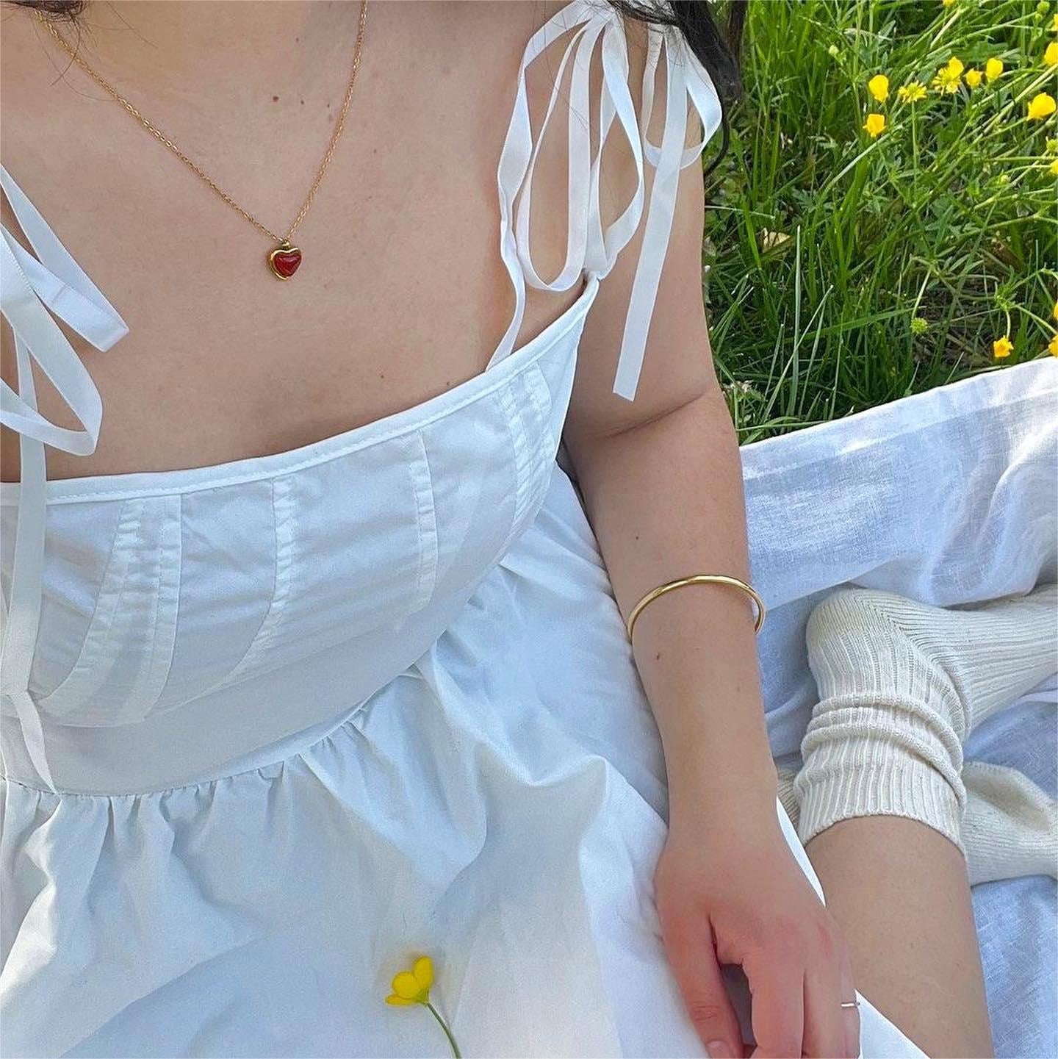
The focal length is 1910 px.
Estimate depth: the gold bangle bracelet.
roughly 951mm
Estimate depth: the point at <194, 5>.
roughly 738mm
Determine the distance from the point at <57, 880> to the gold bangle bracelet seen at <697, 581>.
roughly 338mm
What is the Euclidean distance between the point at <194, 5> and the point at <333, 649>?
roughly 277mm
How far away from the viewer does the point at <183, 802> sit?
roughly 861mm
